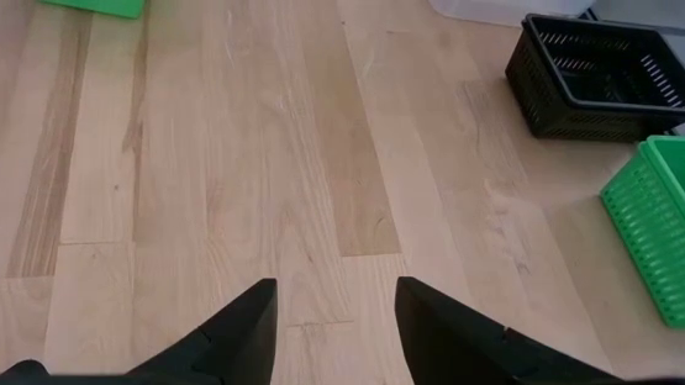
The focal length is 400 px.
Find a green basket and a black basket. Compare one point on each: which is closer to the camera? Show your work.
Green basket: pixel (644, 193), depth ≈ 31.2 cm
Black basket: pixel (597, 75), depth ≈ 42.2 cm
Compare the depths: 31.2 < 42.2
Closer to the camera: green basket
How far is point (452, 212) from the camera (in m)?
0.320
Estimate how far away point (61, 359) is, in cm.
22.3
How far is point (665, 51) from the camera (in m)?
0.382
